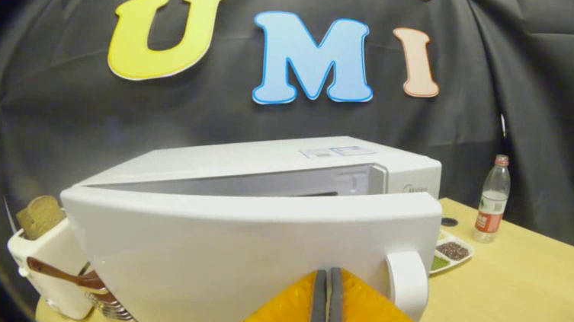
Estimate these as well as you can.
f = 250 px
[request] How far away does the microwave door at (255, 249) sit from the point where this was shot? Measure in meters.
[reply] Somewhere near 0.132 m.
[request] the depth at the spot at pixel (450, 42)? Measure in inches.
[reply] I'd say 29.4 in.
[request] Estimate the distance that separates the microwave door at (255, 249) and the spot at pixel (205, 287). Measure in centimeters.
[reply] Best guess: 5.3 cm.
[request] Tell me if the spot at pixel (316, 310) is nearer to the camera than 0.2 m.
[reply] yes
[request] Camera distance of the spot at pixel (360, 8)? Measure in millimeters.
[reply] It's roughly 650 mm from the lens.
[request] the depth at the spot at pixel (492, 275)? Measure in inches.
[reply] About 11.4 in from the camera.
